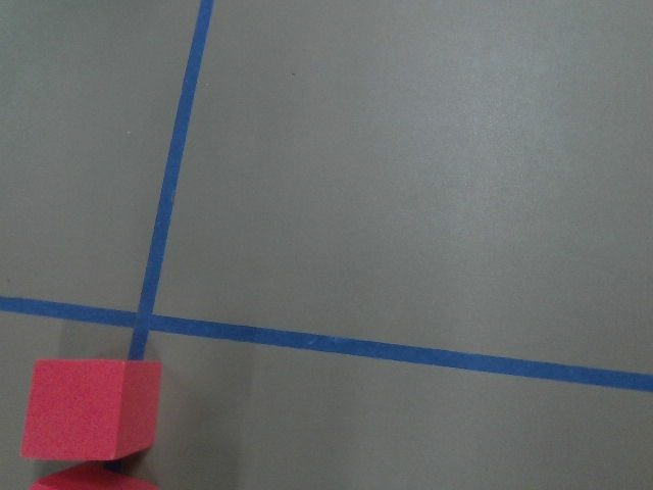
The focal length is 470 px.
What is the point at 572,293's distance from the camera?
0.296m

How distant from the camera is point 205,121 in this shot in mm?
334

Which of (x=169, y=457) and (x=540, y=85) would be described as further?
(x=540, y=85)

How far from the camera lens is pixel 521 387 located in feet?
0.935

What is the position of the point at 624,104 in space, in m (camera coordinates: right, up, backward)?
(0.206, 0.096, -0.323)

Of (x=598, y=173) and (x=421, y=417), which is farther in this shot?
(x=598, y=173)

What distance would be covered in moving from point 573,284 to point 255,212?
0.210m

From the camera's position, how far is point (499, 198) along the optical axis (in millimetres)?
312

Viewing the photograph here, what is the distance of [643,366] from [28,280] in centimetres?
39.6

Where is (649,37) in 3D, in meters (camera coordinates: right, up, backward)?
(0.231, 0.147, -0.334)

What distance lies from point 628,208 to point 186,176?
29.6cm

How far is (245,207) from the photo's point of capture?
31.8 cm

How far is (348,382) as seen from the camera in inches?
11.42

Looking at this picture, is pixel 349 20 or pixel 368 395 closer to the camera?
pixel 368 395

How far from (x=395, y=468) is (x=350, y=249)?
135mm

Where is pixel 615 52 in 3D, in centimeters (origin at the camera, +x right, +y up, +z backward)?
(20.5, 13.5, -33.3)

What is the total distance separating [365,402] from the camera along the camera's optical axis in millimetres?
287

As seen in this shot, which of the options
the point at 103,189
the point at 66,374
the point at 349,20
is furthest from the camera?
the point at 349,20

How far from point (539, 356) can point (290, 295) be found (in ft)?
0.521

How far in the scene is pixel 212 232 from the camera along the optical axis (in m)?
0.315

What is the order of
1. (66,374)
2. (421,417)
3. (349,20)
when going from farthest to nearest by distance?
(349,20)
(421,417)
(66,374)

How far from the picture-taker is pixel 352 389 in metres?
0.289

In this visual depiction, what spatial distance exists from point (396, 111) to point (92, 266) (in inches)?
9.14
